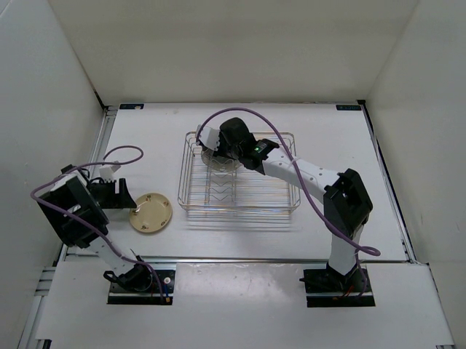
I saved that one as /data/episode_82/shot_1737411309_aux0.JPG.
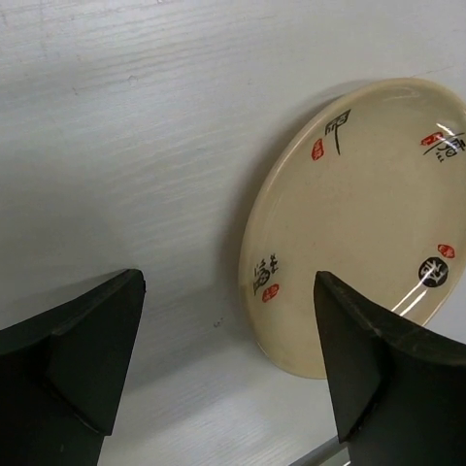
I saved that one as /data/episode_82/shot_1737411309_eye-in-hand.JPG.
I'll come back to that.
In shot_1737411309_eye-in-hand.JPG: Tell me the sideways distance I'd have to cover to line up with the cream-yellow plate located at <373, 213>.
Right 73 mm.
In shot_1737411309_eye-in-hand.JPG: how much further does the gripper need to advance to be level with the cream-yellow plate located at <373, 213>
51 mm.
